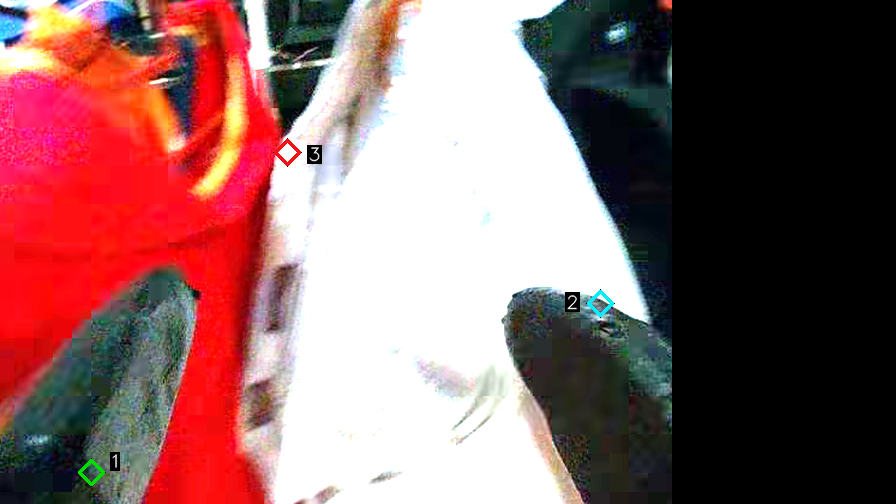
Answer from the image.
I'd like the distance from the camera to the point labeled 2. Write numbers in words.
Nine centimetres

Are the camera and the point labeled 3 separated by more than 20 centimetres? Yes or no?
Yes

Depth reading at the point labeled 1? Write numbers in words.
Six centimetres

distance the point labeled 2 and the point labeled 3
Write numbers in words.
Twenty centimetres

